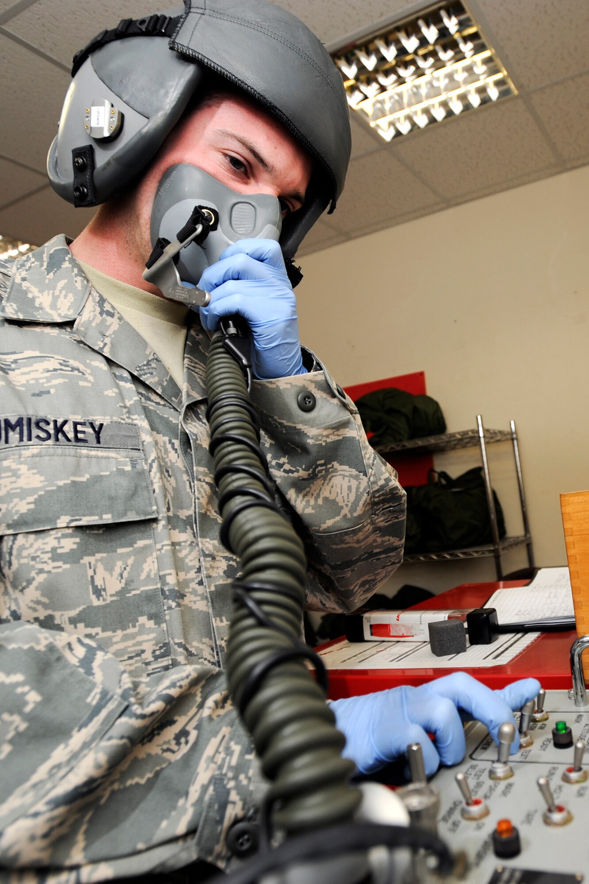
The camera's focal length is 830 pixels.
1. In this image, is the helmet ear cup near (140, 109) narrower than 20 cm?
Yes.
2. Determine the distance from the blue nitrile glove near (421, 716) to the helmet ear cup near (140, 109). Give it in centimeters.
67.0 cm.
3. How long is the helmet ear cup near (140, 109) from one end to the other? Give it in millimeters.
202 mm.
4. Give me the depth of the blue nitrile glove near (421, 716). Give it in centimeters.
62.8 cm.
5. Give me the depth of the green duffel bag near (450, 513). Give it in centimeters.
242.3 cm.
